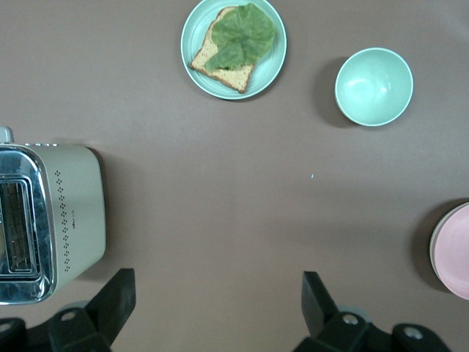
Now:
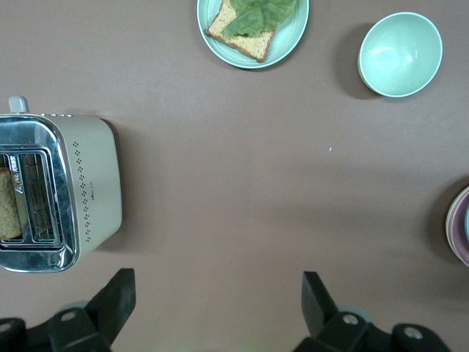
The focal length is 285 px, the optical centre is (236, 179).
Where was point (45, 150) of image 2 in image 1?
[26, 180]
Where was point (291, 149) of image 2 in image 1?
[273, 176]
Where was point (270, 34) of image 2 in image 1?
[251, 67]
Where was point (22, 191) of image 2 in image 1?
[1, 221]
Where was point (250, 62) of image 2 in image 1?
[232, 93]
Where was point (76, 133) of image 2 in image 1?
[60, 162]
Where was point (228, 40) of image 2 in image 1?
[210, 73]
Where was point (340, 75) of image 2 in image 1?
[319, 105]
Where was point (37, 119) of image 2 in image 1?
[20, 149]
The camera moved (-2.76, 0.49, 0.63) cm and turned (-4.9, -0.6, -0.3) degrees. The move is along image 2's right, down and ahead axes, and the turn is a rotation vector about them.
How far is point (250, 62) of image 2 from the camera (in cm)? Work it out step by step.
Match in image 1: (232, 93)
Lens distortion: small
With the camera's turn undone = (232, 93) rotated by (4.9, 0.6, 0.3) degrees = (235, 66)
Parallax in x = 235 - 250 = -15 px
Pixels from centre = 235 - 236 = -1 px
Depth = (focal length * move right - pixels from centre * move ahead) / parallax = (285 * (-2.76) - (-1) * 0.63) / (-15) = (-786.6 - (-0.63)) / (-15) = -785.97 / (-15) = 52.4 cm
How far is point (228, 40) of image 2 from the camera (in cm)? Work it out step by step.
Match in image 1: (210, 73)
Lens distortion: small
With the camera's turn undone = (210, 73) rotated by (4.9, 0.6, 0.3) degrees = (213, 44)
Parallax in x = 213 - 228 = -15 px
Pixels from centre = 213 - 236 = -23 px
Depth = (focal length * move right - pixels from centre * move ahead) / parallax = (285 * (-2.76) - (-23) * 0.63) / (-15) = (-786.6 - (-14.49)) / (-15) = -772.11 / (-15) = 51.5 cm
